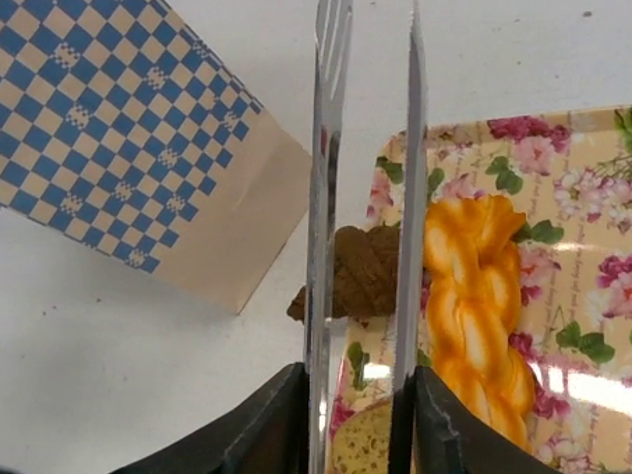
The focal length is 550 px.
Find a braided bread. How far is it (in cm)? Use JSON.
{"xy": [479, 311], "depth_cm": 34.3}
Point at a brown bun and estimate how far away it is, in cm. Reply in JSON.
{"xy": [360, 271], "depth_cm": 38.0}
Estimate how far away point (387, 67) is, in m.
0.495
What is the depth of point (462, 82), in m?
0.456
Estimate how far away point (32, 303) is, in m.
0.624
